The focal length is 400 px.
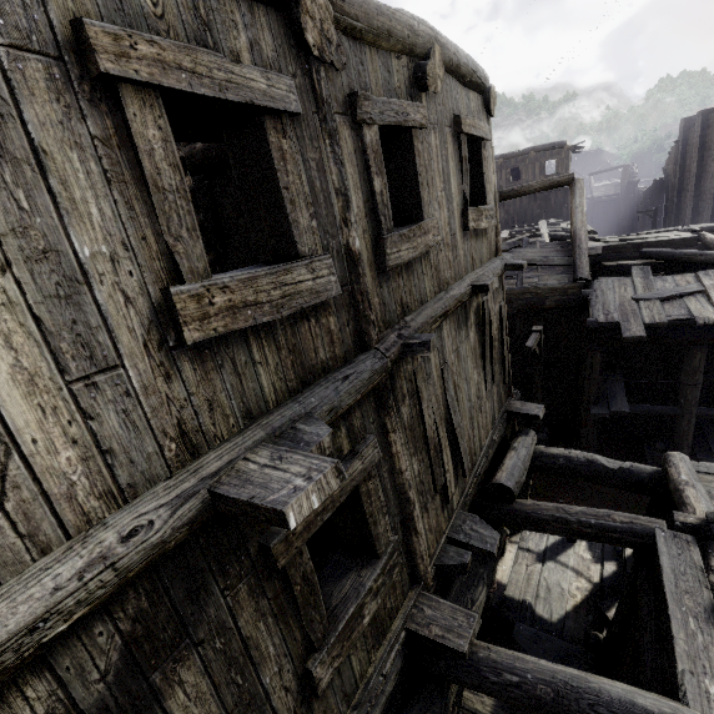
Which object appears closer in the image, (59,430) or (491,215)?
(59,430)

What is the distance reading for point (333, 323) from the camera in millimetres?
3192

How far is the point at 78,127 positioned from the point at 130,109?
0.26 meters

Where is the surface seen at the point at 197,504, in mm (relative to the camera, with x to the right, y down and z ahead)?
(-792, 740, 2004)

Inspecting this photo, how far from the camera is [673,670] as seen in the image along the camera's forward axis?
10.8 ft

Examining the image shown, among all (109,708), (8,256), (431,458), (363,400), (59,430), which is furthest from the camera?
(431,458)

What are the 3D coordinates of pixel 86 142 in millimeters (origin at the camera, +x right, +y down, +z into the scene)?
(-1162, -921, 1768)

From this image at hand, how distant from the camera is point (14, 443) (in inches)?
60.5

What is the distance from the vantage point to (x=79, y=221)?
5.70 feet

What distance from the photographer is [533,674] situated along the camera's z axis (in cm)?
352

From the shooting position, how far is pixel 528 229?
2457 cm

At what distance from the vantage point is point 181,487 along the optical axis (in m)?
1.98

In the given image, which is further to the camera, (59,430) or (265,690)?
(265,690)

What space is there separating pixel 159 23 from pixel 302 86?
105cm

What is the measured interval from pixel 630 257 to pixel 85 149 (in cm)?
2039

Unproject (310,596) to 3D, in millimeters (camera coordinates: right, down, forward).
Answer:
(-335, 1725, 2861)

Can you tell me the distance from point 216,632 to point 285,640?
2.15 feet

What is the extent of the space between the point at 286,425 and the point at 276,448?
269 mm

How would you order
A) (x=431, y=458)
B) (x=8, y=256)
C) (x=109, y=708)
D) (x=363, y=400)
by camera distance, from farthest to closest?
(x=431, y=458) → (x=363, y=400) → (x=109, y=708) → (x=8, y=256)

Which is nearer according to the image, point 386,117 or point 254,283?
point 254,283

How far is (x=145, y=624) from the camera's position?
1.92 meters

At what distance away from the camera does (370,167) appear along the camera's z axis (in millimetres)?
3506

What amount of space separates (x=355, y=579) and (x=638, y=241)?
1924 cm
